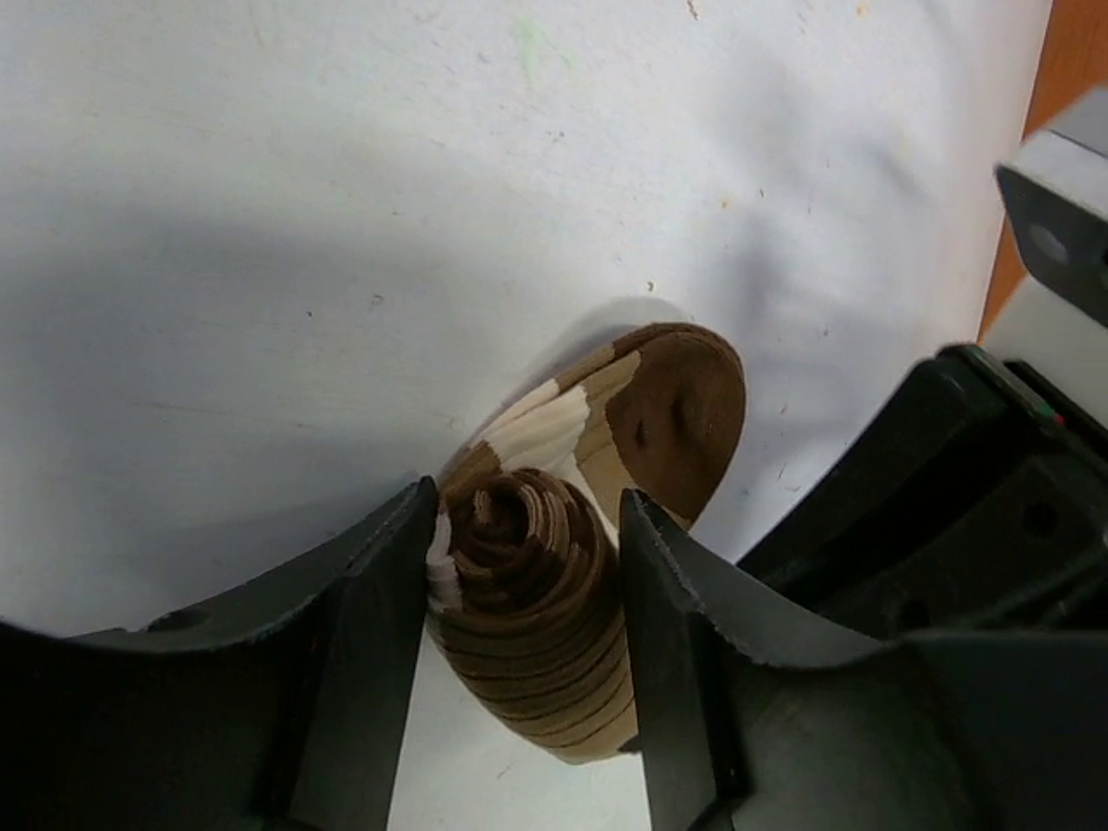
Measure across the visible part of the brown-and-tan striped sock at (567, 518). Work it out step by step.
Physical span ≈ 9.6 cm
Opposite edges: (499, 717), (633, 331)
Span in the image = sqrt((633 - 499)^2 + (717 - 331)^2) = 409 px
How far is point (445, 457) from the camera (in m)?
0.15
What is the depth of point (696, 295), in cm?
20.9
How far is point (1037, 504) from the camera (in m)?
0.13
